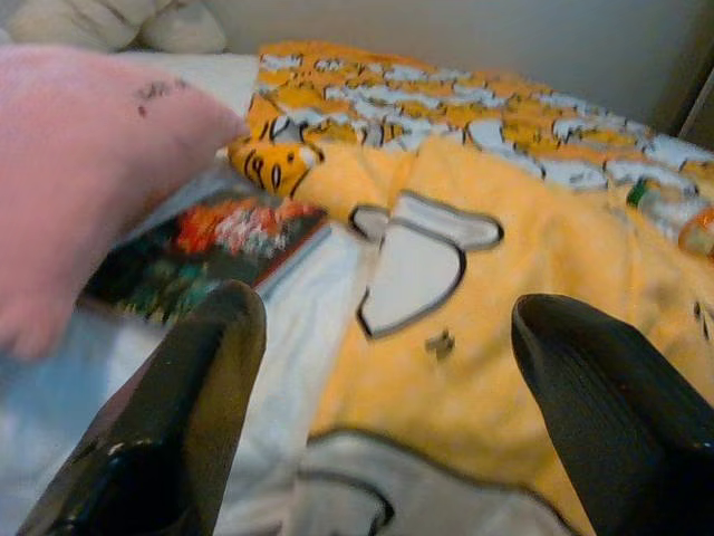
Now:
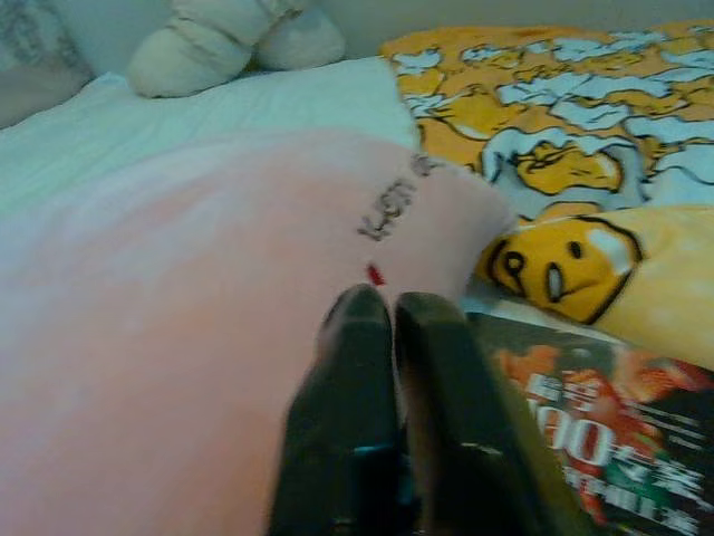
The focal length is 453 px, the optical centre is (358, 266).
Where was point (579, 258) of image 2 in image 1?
[291, 161]
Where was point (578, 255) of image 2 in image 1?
[291, 160]
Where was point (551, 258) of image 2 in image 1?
[276, 161]
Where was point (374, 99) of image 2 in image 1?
[232, 83]
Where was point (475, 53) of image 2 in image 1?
[328, 63]
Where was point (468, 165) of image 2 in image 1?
[266, 122]
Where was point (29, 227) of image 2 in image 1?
out of view
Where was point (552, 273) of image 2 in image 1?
[275, 169]
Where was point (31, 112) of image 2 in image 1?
out of view
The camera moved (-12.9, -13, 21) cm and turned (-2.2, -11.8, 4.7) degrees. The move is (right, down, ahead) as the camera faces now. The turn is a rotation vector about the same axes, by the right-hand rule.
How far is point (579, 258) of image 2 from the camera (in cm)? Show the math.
Match in image 1: (291, 161)
Lens distortion: small
Without the rotation = (291, 161) rotated by (2.2, 11.8, -4.7) degrees = (375, 146)
Parallax in x = 375 - 579 = -204 px
Pixels from centre = 375 - 358 = 17 px
Depth = (focal length * move right - pixels from centre * move ahead) / parallax = (453 * (-12.9) - 17 * 21) / (-204) = (-5843.7 - 357) / (-204) = -6200.7 / (-204) = 30.4 cm
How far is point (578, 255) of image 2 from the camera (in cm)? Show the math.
Match in image 1: (291, 160)
Lens distortion: small
Without the rotation = (291, 160) rotated by (2.2, 11.8, -4.7) degrees = (375, 145)
Parallax in x = 375 - 578 = -203 px
Pixels from centre = 375 - 358 = 17 px
Depth = (focal length * move right - pixels from centre * move ahead) / parallax = (453 * (-12.9) - 17 * 21) / (-203) = (-5843.7 - 357) / (-203) = -6200.7 / (-203) = 30.5 cm
